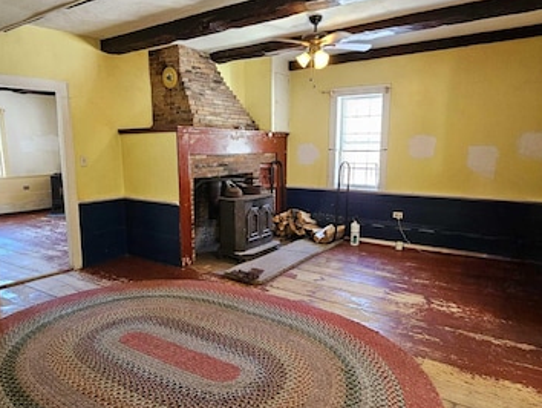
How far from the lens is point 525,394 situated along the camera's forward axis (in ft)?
7.73

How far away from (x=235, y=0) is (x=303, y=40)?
863 mm

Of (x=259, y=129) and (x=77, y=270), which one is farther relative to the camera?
(x=259, y=129)

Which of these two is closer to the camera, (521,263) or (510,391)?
(510,391)

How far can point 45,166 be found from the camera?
8.44m

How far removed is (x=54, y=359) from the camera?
2.48 m

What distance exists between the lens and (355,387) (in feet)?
7.60

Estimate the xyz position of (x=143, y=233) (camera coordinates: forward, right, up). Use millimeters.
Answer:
(4928, -1606, -374)

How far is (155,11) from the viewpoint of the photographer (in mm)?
3644

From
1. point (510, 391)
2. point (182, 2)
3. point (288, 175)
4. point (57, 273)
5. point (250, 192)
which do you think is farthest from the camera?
point (288, 175)

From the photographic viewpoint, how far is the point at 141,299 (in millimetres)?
3471

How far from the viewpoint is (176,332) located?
2885 millimetres

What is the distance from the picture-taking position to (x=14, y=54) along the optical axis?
3806 millimetres

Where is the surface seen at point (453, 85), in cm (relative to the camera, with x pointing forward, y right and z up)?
(516, 217, 142)

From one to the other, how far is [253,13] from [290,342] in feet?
8.70

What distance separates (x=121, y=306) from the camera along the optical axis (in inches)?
131

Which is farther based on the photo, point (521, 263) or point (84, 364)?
point (521, 263)

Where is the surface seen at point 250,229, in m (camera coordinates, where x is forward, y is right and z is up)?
(5.07, -0.28, -0.32)

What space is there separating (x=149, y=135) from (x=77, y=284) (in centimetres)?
182

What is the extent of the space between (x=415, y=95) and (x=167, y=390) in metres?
4.65

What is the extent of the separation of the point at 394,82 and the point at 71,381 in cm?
498

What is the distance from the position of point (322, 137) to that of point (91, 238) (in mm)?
3507

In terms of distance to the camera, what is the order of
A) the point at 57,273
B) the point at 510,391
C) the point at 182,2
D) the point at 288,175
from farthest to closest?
1. the point at 288,175
2. the point at 57,273
3. the point at 182,2
4. the point at 510,391
